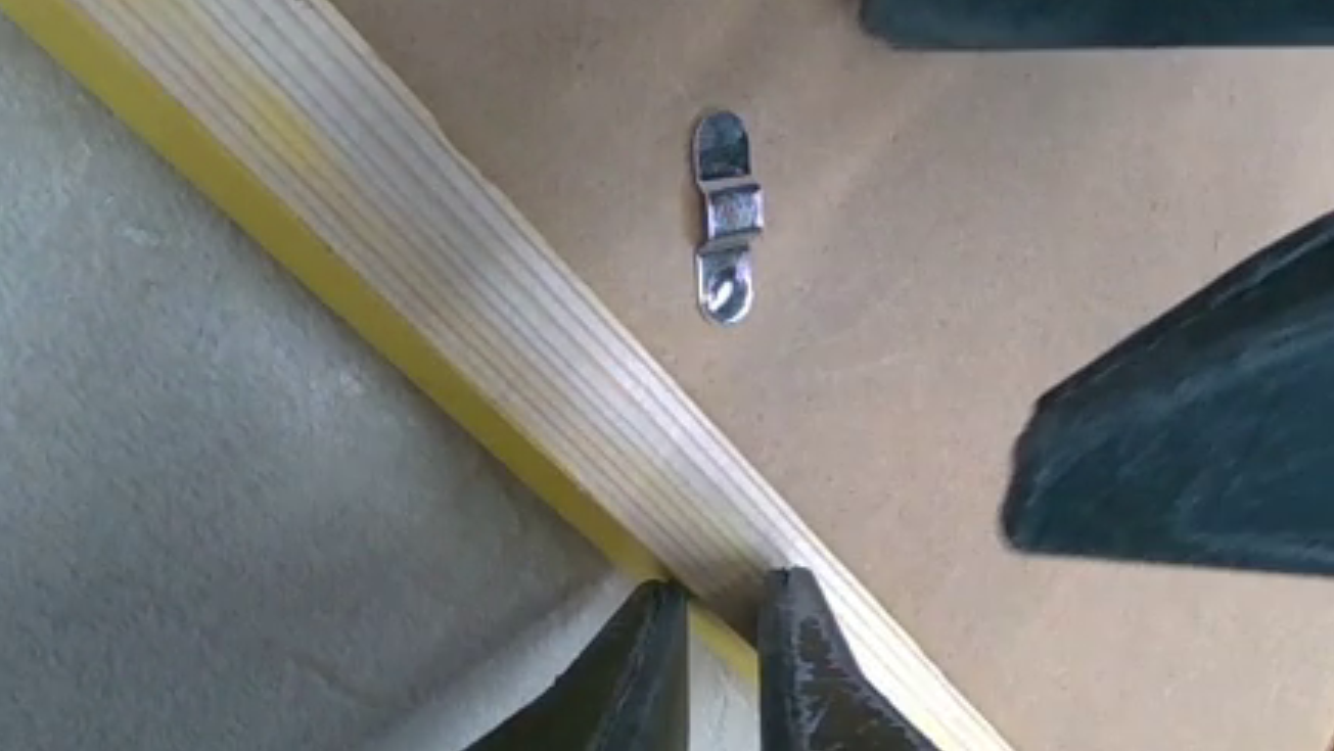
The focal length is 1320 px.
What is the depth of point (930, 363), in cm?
17.7
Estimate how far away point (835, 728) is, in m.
0.096
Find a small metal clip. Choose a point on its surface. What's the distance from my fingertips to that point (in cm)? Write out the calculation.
Where the fingertips would meet: at (726, 601), depth: about 14.8 cm
Small metal clip: at (734, 209), depth: about 14.7 cm
Ahead = object depth - fingertip depth = 14.7 - 14.8 = -0.1 cm
Right of the fingertips: about 0.1 cm
Down from the fingertips: about -4.4 cm
Total distance = sqrt(ahead^2 + right^2 + down^2) = sqrt((-0.1)^2 + 0.1^2 + (-4.4)^2) = 4.4 cm
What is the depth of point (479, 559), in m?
0.146
